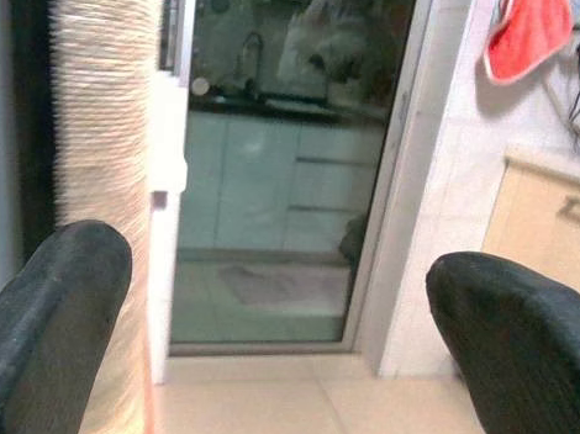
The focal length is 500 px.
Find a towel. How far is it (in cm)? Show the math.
Pixel: (533, 30)
Edge pixels: (505, 7), (571, 32)
Apparent span = sqrt((571 - 505)**2 + (32 - 7)**2) = 71 px
Physical span ~ 15.0 cm
Depth = focal length * physical span / apparent span = 500 * 15.0 / 71 = 105.6 cm
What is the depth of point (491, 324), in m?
0.081
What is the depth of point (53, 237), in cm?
9.5
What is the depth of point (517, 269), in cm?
8.5
